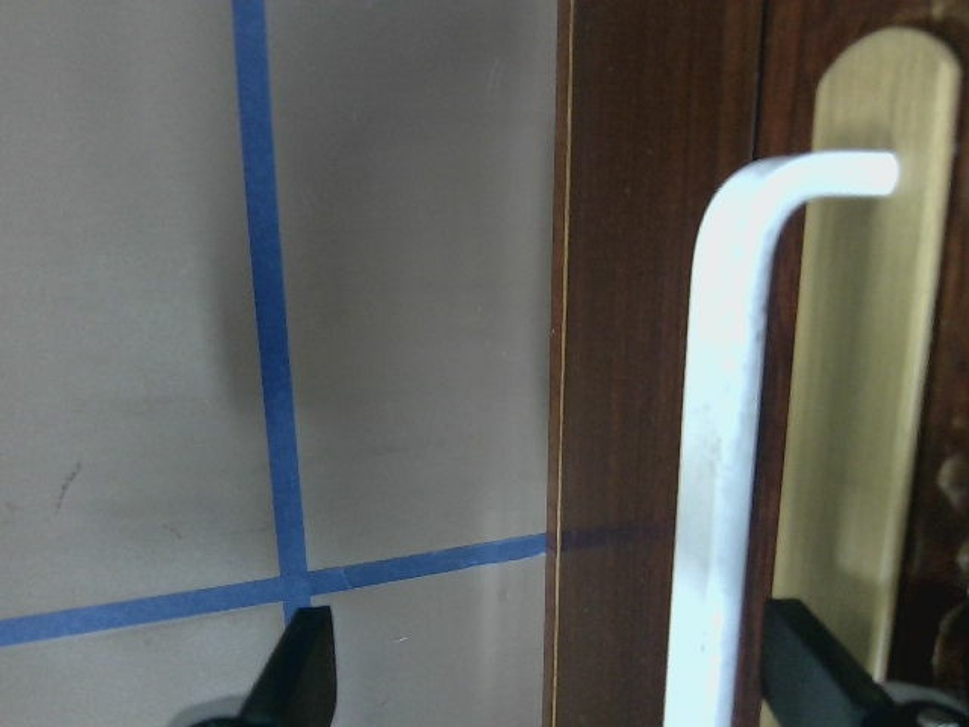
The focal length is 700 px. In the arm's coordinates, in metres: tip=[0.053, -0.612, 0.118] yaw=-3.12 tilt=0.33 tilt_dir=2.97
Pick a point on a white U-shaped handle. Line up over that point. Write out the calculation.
White U-shaped handle: at (751, 205)
Spot straight below the gripper: (425, 465)
Error right in the image: about 0.021 m
Error up in the image: about 0.090 m
Image right, in the arm's axes = (cos(yaw), sin(yaw)) = (cos(-3.12), sin(-3.12)) = (-1.000, -0.022)
Image up, in the arm's axes = (-sin(yaw), cos(yaw)) = (0.022, -1.000)
Move = error right * image right + error up * image up = 0.021 * (-1.000, -0.022) + 0.090 * (0.022, -1.000) = (-0.019, -0.090) m
New position = tip + move = (0.053, -0.612) + (-0.019, -0.090) = (0.034, -0.702) m
Distance to move = sqrt((-0.019)^2 + (-0.090)^2) = 0.092 m
Lined up before moving (within 0.02 m)? 0.092 >= 0.02, so no
